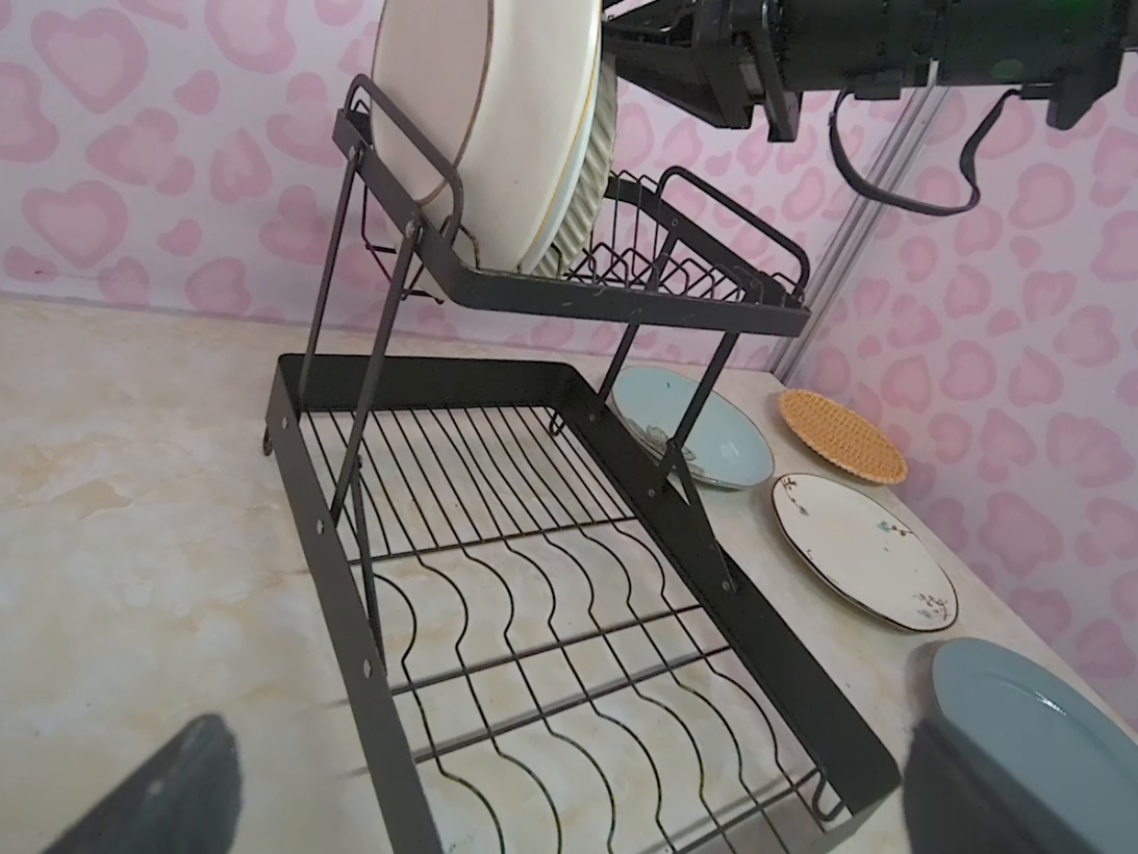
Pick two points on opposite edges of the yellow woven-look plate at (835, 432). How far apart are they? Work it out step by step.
True size: about 18.0 cm
Edge pixels: (779, 399), (906, 475)
Size in pixels = sqrt((906 - 779)^2 + (475 - 399)^2) = 148 px
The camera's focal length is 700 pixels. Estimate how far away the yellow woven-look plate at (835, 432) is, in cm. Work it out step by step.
Distance = focal length * true size / size in pixels = 700 * 18.0 / 148 = 85.1 cm
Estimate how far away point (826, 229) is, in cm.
99.4
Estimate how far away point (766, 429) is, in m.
0.89
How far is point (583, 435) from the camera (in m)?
0.67
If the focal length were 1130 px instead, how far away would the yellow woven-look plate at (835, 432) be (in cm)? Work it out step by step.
Distance = focal length * true size / size in pixels = 1130 * 18.0 / 148 = 137.4 cm
